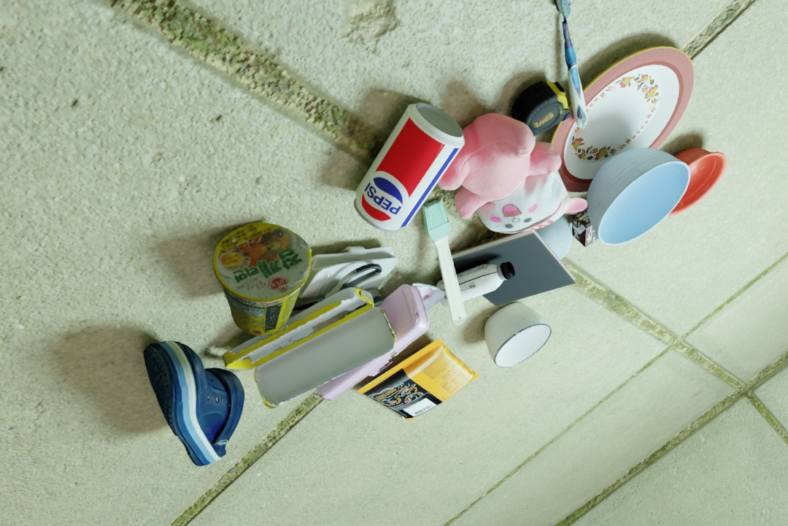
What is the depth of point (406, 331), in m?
0.884
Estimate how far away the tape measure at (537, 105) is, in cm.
78.0
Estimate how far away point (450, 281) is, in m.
0.898
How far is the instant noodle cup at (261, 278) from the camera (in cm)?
73.8
